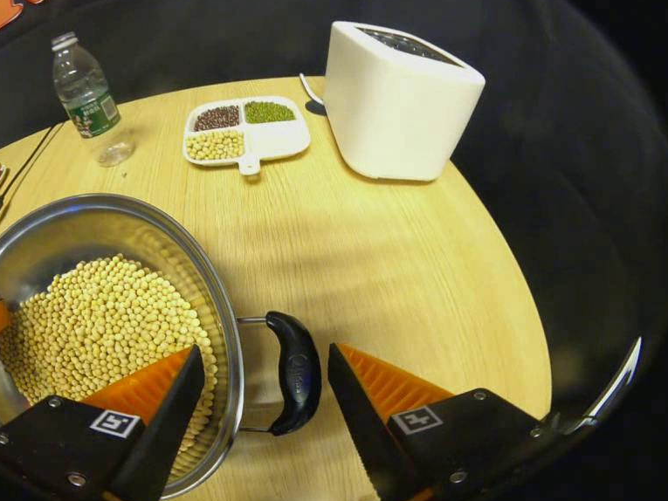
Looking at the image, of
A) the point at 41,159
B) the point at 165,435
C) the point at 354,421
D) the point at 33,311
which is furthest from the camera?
the point at 41,159

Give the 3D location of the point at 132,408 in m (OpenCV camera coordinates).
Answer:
(-0.067, 0.067, 0.069)

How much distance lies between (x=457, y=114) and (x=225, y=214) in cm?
24.4

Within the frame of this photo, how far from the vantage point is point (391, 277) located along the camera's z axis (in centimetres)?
23.9

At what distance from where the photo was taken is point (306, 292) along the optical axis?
0.22 m

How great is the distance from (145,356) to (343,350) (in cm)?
14.0

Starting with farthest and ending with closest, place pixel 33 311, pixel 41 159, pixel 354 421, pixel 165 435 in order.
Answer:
pixel 41 159 → pixel 33 311 → pixel 354 421 → pixel 165 435

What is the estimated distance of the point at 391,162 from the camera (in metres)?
0.27

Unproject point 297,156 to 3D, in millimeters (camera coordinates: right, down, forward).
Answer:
(-37, -121, 309)

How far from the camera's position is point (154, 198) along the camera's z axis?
25.6cm

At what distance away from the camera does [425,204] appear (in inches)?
11.49

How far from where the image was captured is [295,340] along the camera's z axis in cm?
13.1

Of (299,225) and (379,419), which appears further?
(299,225)

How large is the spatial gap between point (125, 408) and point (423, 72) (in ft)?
0.96

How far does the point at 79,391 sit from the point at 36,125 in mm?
718

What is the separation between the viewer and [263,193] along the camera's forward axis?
273mm

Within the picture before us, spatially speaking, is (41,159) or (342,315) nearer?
(342,315)

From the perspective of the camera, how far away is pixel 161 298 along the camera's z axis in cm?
18.6

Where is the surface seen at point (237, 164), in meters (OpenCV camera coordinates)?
(-0.102, -0.110, 0.293)

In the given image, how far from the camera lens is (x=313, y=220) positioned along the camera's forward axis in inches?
10.28

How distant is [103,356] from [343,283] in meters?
0.20

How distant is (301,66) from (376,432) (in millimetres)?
650

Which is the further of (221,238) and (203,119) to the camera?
(203,119)
